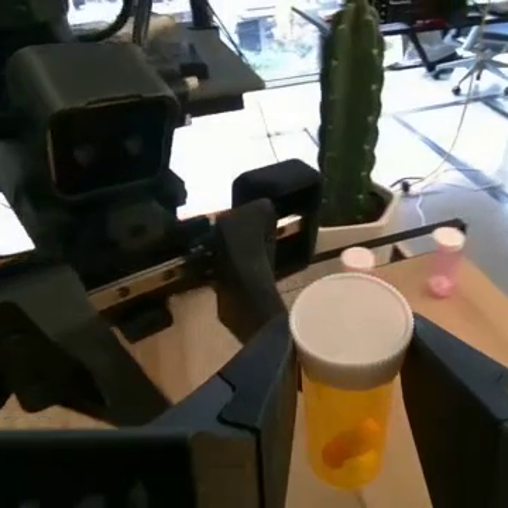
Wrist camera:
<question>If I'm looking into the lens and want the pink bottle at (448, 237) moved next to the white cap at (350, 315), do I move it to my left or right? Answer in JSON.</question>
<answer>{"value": "right"}</answer>
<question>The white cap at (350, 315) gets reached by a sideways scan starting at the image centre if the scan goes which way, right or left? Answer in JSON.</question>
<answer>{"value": "right"}</answer>
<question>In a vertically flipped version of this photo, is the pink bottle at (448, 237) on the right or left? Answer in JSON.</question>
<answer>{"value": "right"}</answer>
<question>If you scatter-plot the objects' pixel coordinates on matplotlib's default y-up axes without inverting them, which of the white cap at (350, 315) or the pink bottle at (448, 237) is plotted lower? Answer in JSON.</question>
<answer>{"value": "the pink bottle"}</answer>
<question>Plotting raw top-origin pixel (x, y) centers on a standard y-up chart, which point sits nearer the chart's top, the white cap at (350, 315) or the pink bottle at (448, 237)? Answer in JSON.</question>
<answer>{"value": "the white cap"}</answer>
